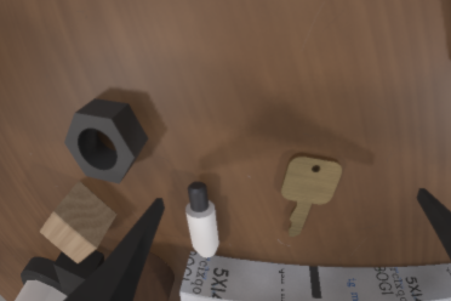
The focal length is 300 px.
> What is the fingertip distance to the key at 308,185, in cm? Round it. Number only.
2
